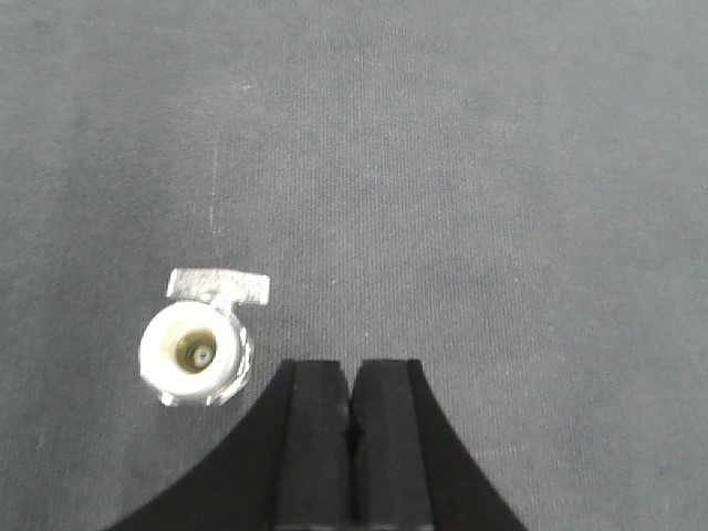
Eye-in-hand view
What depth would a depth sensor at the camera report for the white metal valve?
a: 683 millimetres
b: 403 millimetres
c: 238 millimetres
c
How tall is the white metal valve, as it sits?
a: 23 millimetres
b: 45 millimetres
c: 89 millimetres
c
